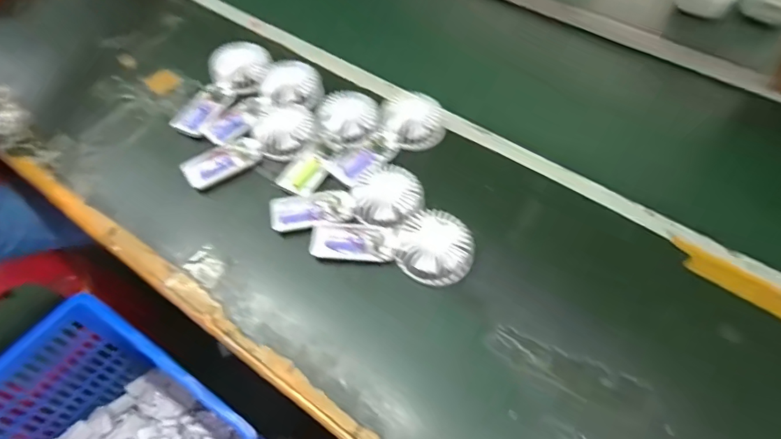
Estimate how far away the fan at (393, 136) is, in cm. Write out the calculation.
Edges: (326, 164), (441, 108)
Physical size: about 17.7 cm
Size in the image = sqrt((441 - 326)^2 + (164 - 108)^2) = 128 px
Focal length: about 450 px
Distance = focal length * physical size / size in the image = 450 * 17.7 / 128 = 62.2 cm
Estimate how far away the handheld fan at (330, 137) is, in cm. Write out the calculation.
Edges: (368, 95), (282, 188)
Physical size: about 17.5 cm
Size in the image = sqrt((368 - 282)^2 + (188 - 95)^2) = 127 px
Distance = focal length * physical size / size in the image = 450 * 17.5 / 127 = 62.0 cm
